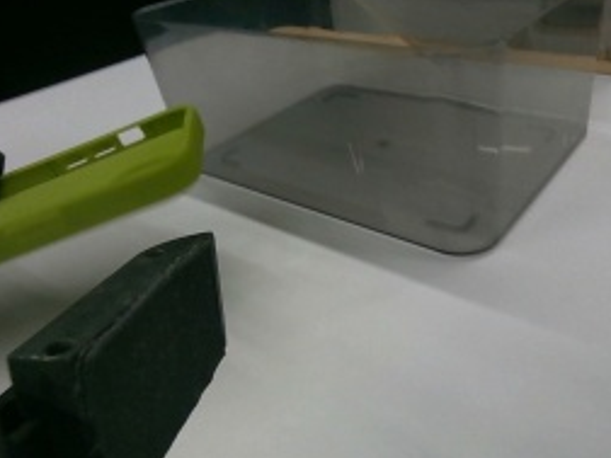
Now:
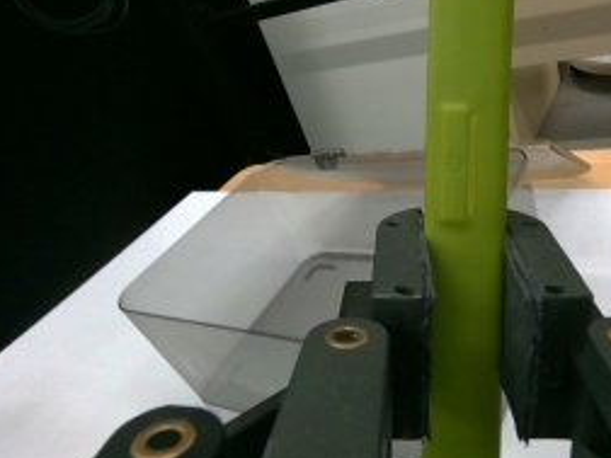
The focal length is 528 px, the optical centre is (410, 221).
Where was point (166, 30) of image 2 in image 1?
out of view
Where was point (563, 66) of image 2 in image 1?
hidden
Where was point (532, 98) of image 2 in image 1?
hidden
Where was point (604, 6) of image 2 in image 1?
out of view
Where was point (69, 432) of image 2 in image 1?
hidden
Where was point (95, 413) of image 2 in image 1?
hidden
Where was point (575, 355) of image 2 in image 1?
on the gripper
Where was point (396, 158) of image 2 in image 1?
out of view
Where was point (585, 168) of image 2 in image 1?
out of view
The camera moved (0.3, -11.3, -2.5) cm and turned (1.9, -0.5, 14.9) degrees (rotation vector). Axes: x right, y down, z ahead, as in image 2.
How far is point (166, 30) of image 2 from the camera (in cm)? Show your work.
In image 1: out of view, so can't triangulate
Depth ≈ 150.6 cm
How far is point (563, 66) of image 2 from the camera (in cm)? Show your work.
In image 1: hidden, so can't triangulate
Depth ≈ 210.8 cm
